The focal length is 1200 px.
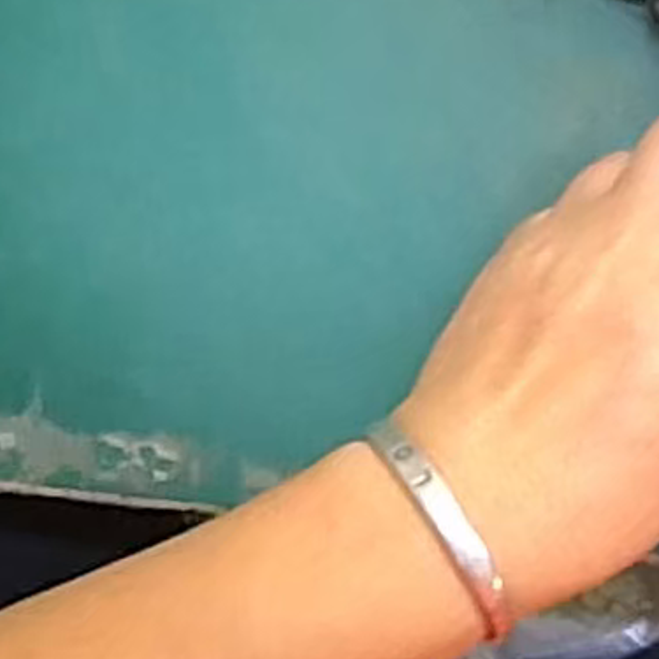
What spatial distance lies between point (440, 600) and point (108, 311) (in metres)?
0.13

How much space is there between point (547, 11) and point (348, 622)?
0.18 m

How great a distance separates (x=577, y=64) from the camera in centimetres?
33.2

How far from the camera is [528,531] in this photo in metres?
0.25

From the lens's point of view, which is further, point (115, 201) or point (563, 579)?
point (115, 201)

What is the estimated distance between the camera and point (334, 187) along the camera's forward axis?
32.8 cm

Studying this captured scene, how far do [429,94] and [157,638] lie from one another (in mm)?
165

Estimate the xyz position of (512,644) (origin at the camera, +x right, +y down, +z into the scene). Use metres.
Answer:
(0.084, 0.144, 0.544)

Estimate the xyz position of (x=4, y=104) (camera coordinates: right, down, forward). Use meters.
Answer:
(-0.088, -0.061, 0.337)

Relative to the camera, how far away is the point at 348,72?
0.33m

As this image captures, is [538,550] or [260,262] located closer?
[538,550]

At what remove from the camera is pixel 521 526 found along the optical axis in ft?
0.83

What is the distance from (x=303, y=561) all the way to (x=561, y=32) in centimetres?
16.8

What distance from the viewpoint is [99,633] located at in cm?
25.8

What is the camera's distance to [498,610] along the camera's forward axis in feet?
0.84

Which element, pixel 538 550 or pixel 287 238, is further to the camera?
pixel 287 238

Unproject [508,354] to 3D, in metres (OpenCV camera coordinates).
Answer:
(0.040, 0.006, 0.267)

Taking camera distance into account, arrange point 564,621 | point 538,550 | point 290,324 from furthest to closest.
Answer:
point 564,621, point 290,324, point 538,550

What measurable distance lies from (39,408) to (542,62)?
6.55 inches

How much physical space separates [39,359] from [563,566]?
15.4 cm

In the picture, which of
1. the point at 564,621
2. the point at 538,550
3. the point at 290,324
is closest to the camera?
the point at 538,550

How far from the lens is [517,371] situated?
0.26 metres

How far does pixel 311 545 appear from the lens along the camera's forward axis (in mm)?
256
